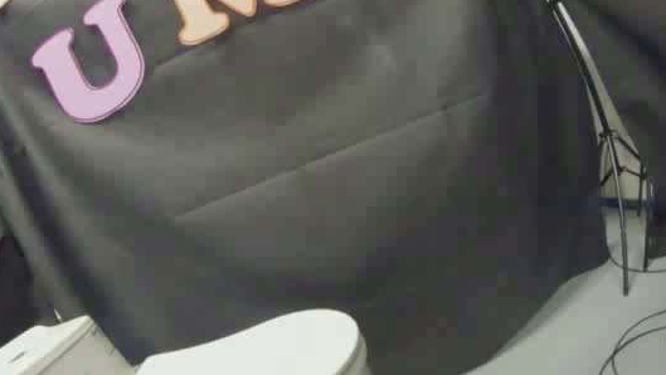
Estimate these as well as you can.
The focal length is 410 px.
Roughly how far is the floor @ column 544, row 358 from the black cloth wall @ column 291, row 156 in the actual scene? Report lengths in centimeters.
About 70.3 centimeters
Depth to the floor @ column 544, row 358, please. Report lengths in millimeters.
About 679 millimeters
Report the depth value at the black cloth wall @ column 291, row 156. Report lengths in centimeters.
About 78.7 centimeters
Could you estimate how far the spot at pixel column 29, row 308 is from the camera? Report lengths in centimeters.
About 62.4 centimeters
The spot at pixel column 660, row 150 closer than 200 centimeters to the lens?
Yes
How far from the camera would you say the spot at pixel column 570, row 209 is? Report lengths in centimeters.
About 87.6 centimeters
